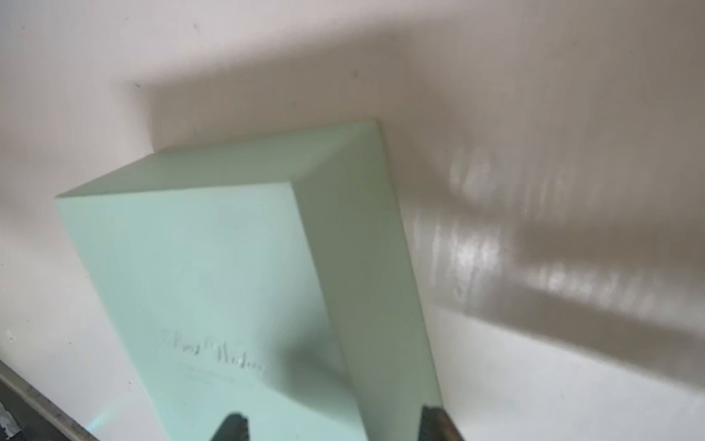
| Euclidean the mint drawer-style jewelry box @ <220, 296>–the surface at <139, 95> | 6.2 centimetres |
| deeper object, the mint drawer-style jewelry box @ <220, 296> vs the surface at <139, 95> | the surface at <139, 95> |
| far object the surface at <211, 201> vs the surface at <95, 336> | the surface at <95, 336> |
| the surface at <24, 115> z-depth | 15.4 centimetres |
| distance from camera to the surface at <557, 187> | 8.6 centimetres |
